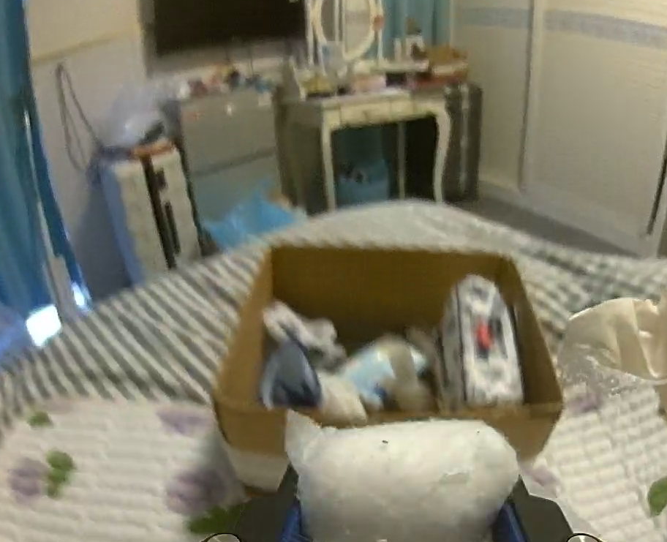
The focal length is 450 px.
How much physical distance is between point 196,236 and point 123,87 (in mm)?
771

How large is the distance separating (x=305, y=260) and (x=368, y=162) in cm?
211.0

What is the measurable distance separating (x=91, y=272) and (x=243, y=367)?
1918 mm

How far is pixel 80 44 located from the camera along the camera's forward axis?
151.2 centimetres

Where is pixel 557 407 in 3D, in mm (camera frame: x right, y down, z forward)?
(133, 79, 237)

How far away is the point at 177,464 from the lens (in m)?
0.317

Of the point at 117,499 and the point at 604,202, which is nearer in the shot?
the point at 117,499

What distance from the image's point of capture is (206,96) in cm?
161.8

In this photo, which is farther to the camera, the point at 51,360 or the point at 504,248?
the point at 504,248

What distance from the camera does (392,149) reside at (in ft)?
8.258

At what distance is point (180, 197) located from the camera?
5.399 feet

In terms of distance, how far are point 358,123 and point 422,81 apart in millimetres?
456

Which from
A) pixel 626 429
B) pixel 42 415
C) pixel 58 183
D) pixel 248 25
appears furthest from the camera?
pixel 248 25

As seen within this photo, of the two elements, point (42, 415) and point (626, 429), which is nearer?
point (626, 429)

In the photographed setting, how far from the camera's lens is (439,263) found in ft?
1.292

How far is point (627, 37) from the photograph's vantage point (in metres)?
1.575

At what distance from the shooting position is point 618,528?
9.80 inches

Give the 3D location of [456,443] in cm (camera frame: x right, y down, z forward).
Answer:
(2.6, 3.6, 8.7)

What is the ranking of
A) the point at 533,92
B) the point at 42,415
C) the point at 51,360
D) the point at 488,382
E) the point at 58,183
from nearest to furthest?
the point at 488,382
the point at 42,415
the point at 51,360
the point at 58,183
the point at 533,92

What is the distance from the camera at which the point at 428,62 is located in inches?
83.71

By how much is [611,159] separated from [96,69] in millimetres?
2390

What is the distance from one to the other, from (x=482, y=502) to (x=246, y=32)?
85.76 inches

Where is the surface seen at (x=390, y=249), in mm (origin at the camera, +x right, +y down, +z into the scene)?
(49, -19, 390)
